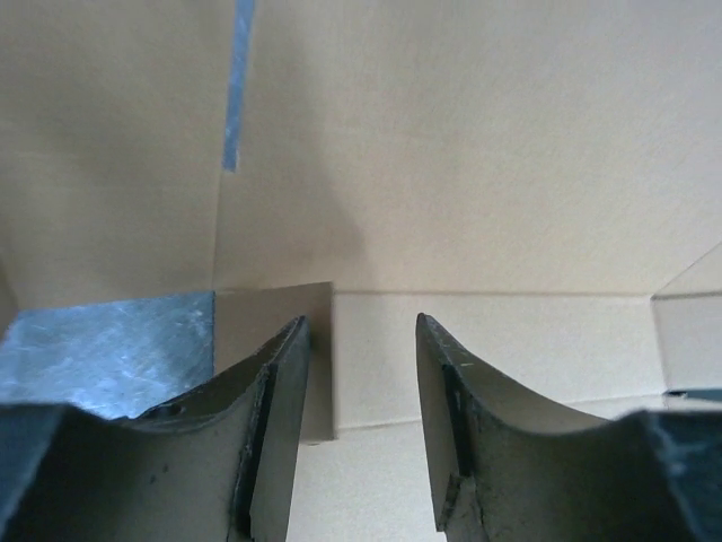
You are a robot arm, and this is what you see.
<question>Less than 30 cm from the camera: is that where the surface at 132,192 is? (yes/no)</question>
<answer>yes</answer>
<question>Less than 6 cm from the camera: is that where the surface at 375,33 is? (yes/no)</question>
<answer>no</answer>
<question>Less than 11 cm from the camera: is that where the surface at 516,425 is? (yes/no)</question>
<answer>yes</answer>
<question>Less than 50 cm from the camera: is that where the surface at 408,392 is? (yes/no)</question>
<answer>yes</answer>
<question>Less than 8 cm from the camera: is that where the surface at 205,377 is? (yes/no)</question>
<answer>no</answer>
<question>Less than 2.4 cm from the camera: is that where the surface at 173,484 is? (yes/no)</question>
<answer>no</answer>
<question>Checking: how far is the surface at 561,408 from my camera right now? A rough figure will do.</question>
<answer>8 cm</answer>
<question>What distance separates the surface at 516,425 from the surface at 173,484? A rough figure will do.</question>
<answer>5 cm</answer>
